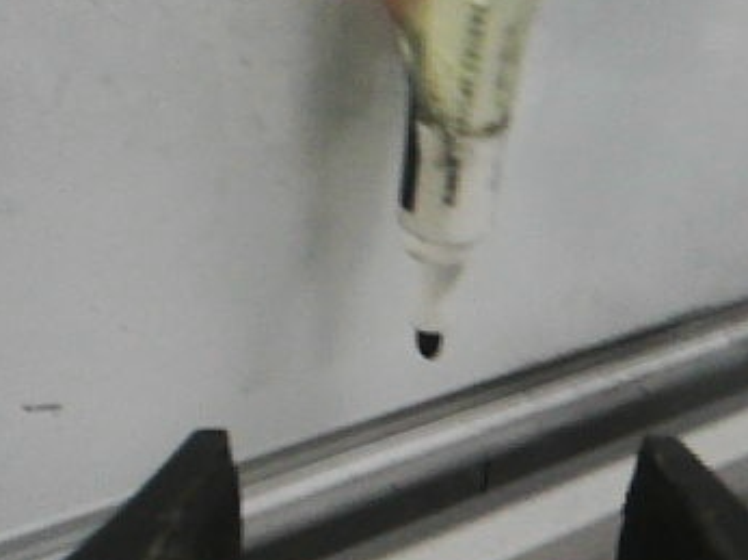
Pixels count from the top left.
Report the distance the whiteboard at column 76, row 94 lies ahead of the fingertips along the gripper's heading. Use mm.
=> ~44 millimeters
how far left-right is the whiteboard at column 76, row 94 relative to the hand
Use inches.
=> left by 1.9 inches
